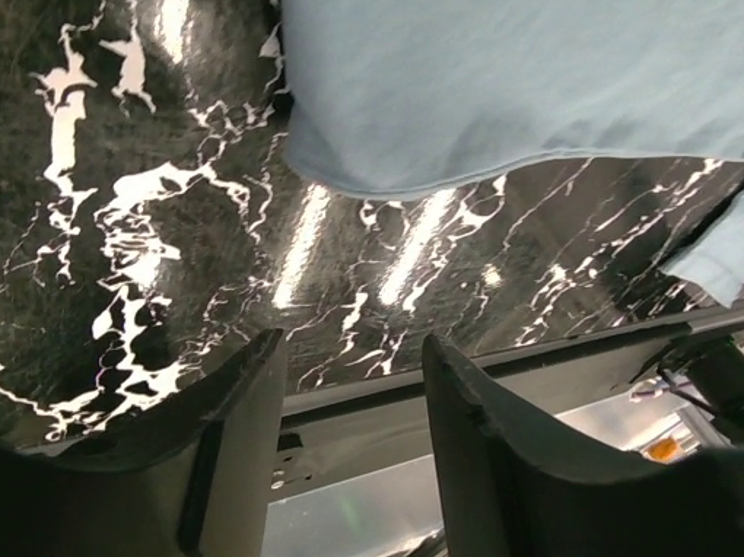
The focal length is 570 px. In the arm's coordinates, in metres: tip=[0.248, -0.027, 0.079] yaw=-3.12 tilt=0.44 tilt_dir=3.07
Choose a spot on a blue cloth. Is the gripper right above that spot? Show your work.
Blue cloth: pixel (477, 45)
Where the gripper would land: (267, 176)
Gap right in the image ≈ 0.073 m
Gap up in the image ≈ 0.032 m
Image right, in the arm's axes = (cos(yaw), sin(yaw)) = (cos(-3.12), sin(-3.12)) = (-1.000, -0.022)
Image up, in the arm's axes = (-sin(yaw), cos(yaw)) = (0.022, -1.000)
Move = gap right · image right + gap up · image up = 0.073 · (-1.000, -0.022) + 0.032 · (0.022, -1.000) = (-0.072, -0.034) m
New position = tip + move = (0.248, -0.027) + (-0.072, -0.034) = (0.176, -0.061) m
Distance to move = √((-0.072)² + (-0.034)²) = 0.080 m
Lined up (within 0.02 m)? 0.080 ≥ 0.02, so no
